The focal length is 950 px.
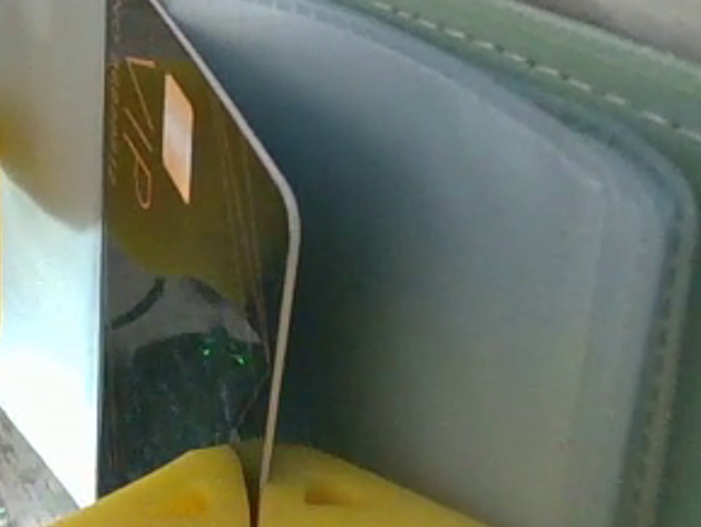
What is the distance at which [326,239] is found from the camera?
3.55 inches

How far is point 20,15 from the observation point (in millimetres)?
135

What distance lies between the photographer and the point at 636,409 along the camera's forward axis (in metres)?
0.069

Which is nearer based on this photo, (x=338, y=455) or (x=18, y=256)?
(x=338, y=455)

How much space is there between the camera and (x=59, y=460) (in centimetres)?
15.8

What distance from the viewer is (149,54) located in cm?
10.2

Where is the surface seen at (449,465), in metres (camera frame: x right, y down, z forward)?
(0.008, 0.017, 0.083)

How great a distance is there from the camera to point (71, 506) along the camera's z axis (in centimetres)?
17.8

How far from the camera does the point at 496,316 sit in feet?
0.248

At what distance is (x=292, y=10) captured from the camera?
8.6 cm

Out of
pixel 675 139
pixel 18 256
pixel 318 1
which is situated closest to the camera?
pixel 675 139

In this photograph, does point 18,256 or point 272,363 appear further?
point 18,256

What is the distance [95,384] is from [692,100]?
97 mm

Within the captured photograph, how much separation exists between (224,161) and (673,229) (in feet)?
0.139

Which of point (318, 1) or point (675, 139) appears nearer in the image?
point (675, 139)

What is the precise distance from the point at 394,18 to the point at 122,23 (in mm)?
40

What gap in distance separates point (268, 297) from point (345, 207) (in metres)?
0.011

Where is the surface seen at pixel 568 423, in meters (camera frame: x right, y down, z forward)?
(0.015, 0.011, 0.072)

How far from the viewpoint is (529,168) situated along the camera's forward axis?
70mm

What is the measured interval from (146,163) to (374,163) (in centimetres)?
3.6

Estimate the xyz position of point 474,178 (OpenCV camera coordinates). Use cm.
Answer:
(0.9, -0.7, 7.4)

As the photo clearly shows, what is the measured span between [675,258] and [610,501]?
1.9 centimetres

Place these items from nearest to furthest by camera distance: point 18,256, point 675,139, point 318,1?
point 675,139 → point 318,1 → point 18,256
